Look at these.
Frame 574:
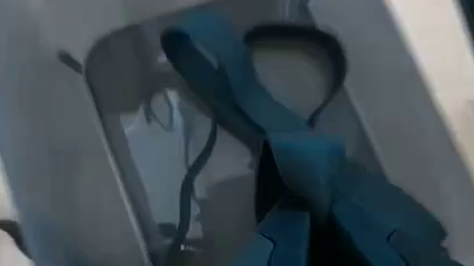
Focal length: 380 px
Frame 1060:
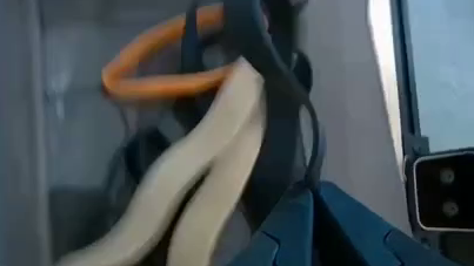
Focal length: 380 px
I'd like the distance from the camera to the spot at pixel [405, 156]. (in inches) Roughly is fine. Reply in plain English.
Maybe 9 inches.
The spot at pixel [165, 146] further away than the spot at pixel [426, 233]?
No
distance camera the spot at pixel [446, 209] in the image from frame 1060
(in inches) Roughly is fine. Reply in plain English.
The depth is 8 inches.
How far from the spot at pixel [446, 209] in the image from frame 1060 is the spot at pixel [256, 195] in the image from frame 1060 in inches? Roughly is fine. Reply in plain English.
About 4 inches.
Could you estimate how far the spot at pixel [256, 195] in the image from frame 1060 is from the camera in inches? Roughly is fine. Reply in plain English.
The depth is 6 inches.
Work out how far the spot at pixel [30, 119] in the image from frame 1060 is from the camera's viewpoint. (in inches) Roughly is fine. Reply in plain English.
Maybe 6 inches.
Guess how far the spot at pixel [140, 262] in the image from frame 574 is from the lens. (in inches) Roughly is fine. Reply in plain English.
Its depth is about 7 inches.
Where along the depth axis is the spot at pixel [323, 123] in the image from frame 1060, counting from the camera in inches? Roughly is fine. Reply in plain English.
8 inches or so.
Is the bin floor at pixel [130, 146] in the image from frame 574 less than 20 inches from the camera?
Yes
